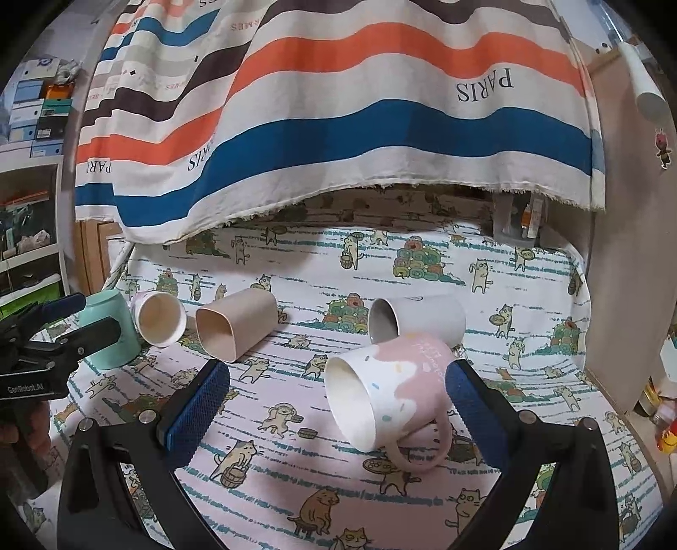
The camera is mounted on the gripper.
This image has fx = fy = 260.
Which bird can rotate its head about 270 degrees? An owl
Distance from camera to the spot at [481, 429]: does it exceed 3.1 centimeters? Yes
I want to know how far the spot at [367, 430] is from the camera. 19.8 centimeters
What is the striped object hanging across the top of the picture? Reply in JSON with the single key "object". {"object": "striped cloth"}
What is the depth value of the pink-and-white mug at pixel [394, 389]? 15.8 centimeters
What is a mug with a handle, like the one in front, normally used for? It is normally used for drinking hot drinks such as coffee or tea.
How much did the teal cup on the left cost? The photo can't show what the teal cup cost, so I can't tell.
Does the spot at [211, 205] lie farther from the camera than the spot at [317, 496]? Yes
